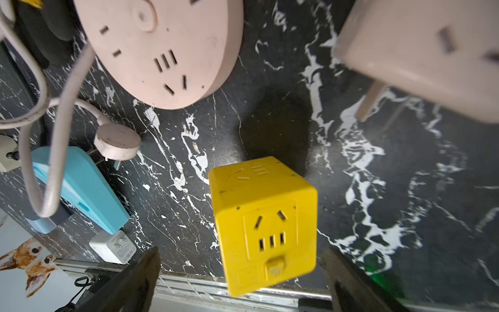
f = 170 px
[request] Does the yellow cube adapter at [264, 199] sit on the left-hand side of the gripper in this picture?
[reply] no
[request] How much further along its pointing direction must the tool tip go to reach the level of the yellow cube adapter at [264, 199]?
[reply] 0.4 inches
